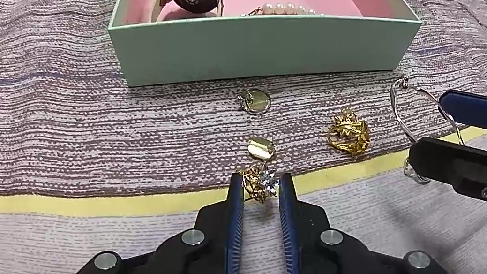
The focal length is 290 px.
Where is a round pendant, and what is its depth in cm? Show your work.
Position in the image: (256, 101)
Edges: (240, 102), (270, 100)
Span in the image = √((270 − 240)² + (102 − 100)²) = 30 px
Physical span ≈ 1.8 cm
Distance from the camera = focal length × physical span / span in the image = 290 × 1.8 / 30 = 17.4 cm
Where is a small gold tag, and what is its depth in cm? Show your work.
Position in the image: (261, 147)
Edges: (247, 144), (274, 153)
Span in the image = √((274 − 247)² + (153 − 144)²) = 28 px
Physical span ≈ 1.5 cm
Distance from the camera = focal length × physical span / span in the image = 290 × 1.5 / 28 = 15.5 cm
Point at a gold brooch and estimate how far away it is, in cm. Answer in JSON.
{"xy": [348, 133], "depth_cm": 16.7}
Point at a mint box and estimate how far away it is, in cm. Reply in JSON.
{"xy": [260, 53], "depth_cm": 16.9}
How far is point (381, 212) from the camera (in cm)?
13.6
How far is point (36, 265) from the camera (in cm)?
9.0
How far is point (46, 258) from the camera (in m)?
0.095
